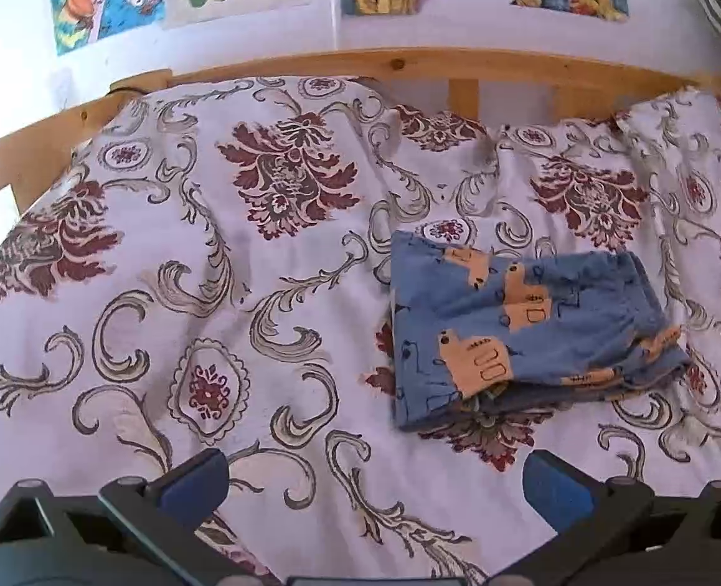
How much distance separates the camera from the pants @ (527, 333)? [inches] Roughly is fine.
Answer: approximately 12 in
Report the depth value at the bedspread @ (197, 296). [inches] Roughly is fine.
Answer: approximately 13 in
For this image, is pixel (458, 142) less than 14 in away from the camera?
Answer: no
Calculate the distance from the bedspread @ (197, 296) to the pants @ (527, 333). [inches] Roughly is fine.
Answer: approximately 10 in
Along the viewing direction, how far away is pixel (32, 66)? [inches] Roughly is fine.
Answer: approximately 27 in
